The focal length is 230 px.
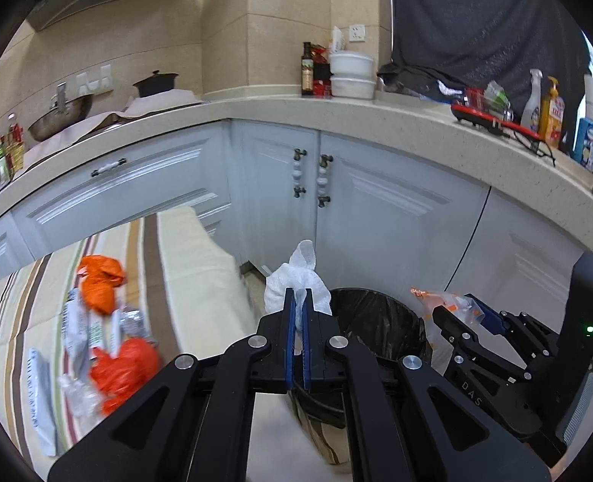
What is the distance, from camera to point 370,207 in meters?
0.432

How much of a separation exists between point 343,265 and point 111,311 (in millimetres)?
488

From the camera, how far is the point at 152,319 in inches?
8.25

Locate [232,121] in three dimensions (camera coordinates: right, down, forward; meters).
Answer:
(-0.211, -0.393, 0.680)

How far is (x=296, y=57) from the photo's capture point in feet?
2.498

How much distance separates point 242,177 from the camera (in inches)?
30.61

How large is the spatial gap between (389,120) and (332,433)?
749 mm

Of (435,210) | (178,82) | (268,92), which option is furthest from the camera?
(178,82)

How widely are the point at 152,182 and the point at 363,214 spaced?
0.608 metres

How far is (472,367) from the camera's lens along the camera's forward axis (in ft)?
0.308

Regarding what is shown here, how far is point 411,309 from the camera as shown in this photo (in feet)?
1.448

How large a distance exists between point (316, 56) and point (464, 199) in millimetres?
812

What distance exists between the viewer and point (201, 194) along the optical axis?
0.751 meters

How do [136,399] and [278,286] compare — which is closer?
[136,399]

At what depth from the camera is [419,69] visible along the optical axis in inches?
23.87

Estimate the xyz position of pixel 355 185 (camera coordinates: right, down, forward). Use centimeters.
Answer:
(11.5, -10.7, 43.8)

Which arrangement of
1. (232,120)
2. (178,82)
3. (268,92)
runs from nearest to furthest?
(232,120)
(268,92)
(178,82)

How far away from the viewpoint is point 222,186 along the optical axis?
799mm

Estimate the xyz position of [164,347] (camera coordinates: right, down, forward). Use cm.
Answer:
(-12.8, 10.3, 18.4)

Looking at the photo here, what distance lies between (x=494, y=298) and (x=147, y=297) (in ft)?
1.685

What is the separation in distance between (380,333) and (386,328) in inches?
0.66

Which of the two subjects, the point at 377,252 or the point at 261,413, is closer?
the point at 261,413

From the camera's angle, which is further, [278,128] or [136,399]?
[278,128]
